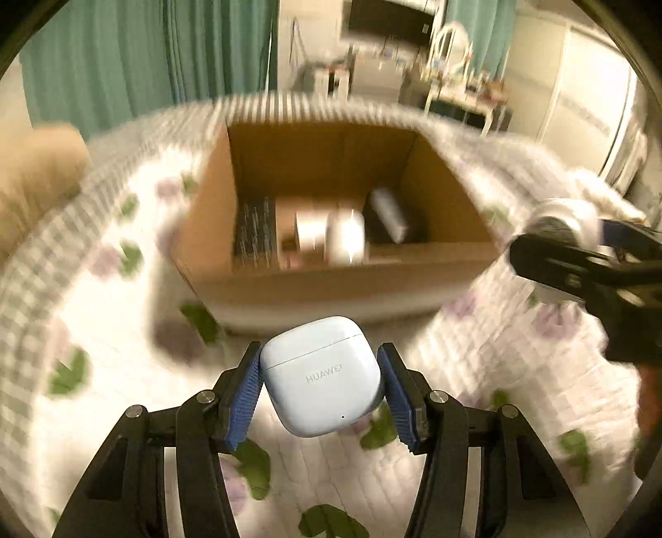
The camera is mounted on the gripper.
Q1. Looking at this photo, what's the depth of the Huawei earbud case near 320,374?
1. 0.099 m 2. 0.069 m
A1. 1.

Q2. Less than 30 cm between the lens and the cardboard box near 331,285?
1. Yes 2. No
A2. 1.

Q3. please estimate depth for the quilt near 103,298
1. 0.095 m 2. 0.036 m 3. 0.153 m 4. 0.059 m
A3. 3.

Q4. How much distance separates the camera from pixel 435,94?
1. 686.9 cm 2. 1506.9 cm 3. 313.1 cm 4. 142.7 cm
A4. 4.

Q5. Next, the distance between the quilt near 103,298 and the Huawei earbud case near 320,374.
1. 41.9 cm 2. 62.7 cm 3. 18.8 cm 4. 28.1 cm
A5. 3.

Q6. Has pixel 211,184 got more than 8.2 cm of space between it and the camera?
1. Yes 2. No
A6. 1.

